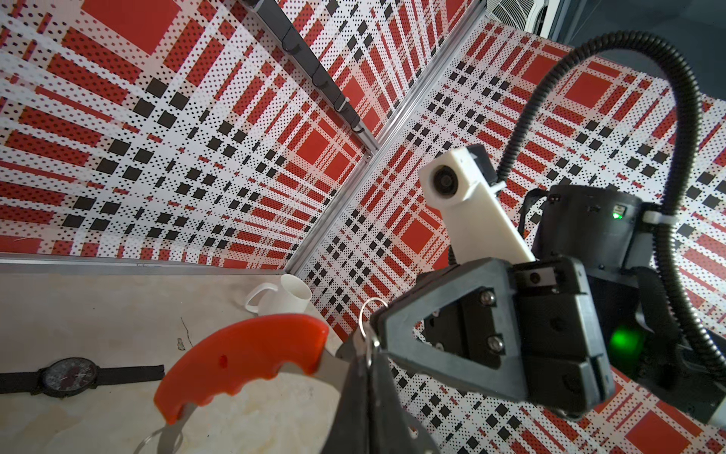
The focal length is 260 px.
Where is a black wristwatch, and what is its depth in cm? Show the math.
Location: (72, 375)
Edges: (77, 357), (83, 390)
Size in pixels = sqrt((83 - 77)^2 + (390 - 357)^2) = 34 px
True size: about 3.6 cm
Depth = focal length * true size / size in pixels = 260 * 3.6 / 34 = 27.5 cm
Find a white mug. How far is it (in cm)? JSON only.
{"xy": [288, 298], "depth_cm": 52.5}
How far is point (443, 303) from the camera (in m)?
0.125
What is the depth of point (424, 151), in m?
0.749
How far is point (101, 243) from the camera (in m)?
0.433
